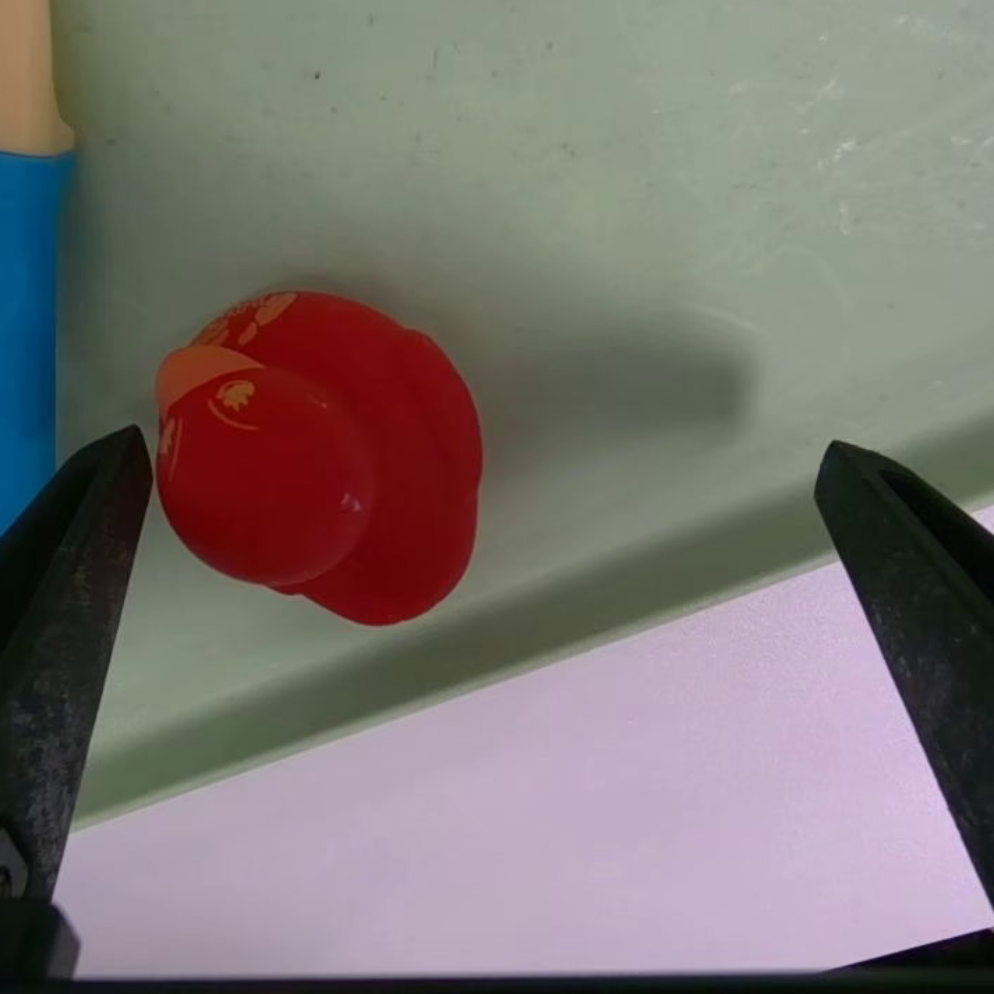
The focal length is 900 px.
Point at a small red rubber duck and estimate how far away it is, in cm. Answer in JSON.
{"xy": [319, 452], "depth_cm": 10.4}
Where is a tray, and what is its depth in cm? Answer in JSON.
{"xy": [759, 222], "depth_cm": 12.8}
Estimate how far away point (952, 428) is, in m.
0.145
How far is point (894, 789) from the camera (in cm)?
19.0
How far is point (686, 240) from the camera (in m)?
0.129
